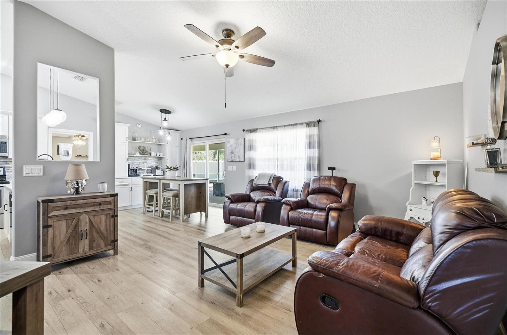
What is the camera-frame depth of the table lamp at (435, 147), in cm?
344.0
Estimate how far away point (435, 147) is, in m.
3.373
